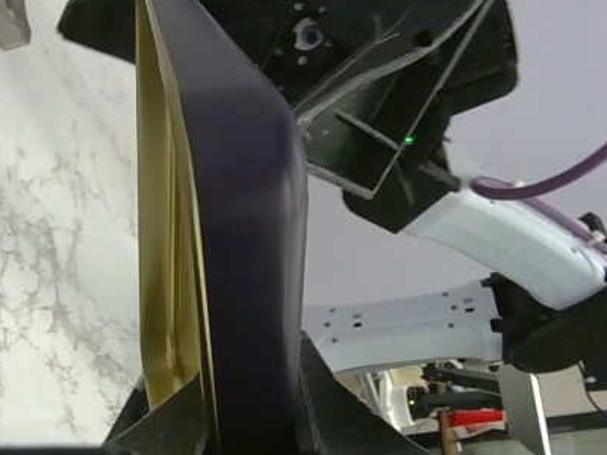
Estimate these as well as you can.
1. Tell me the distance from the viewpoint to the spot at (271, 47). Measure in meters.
0.269 m
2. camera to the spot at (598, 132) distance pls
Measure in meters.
0.785 m
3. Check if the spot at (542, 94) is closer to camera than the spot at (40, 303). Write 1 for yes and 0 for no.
0
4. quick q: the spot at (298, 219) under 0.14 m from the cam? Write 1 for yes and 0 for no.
1
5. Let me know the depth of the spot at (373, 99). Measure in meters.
0.241 m
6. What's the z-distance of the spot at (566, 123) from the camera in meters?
0.782 m
